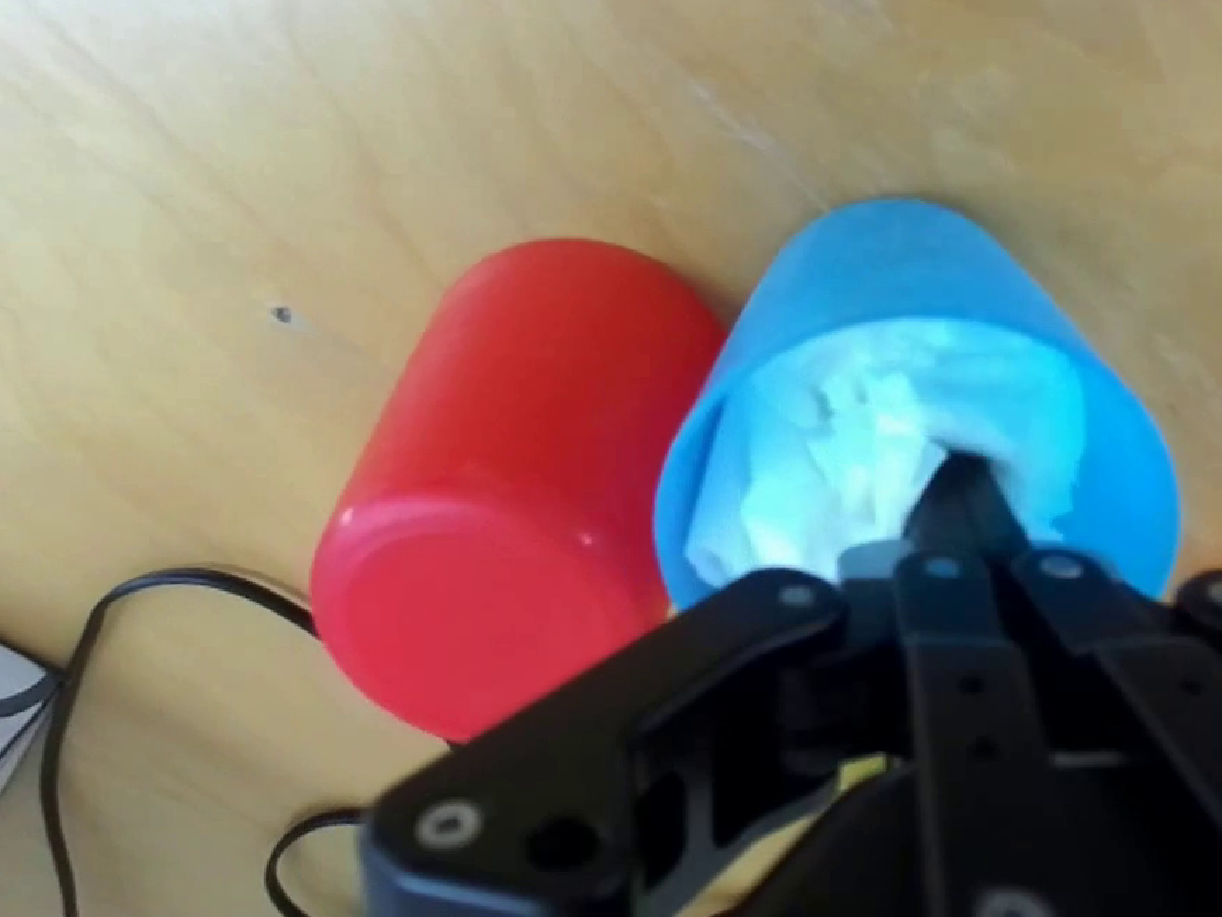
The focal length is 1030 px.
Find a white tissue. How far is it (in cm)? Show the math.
Pixel: (899, 391)
Edge pixels: (704, 478), (1083, 409)
Size in pixels = √((1083 − 704)² + (478 − 409)²) = 385 px
Actual size ≈ 5.9 cm
Distance = focal length × actual size / size in pixels = 1030 × 5.9 / 385 = 15.8 cm
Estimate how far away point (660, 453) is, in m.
0.18
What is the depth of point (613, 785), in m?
0.09
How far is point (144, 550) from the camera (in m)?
0.27
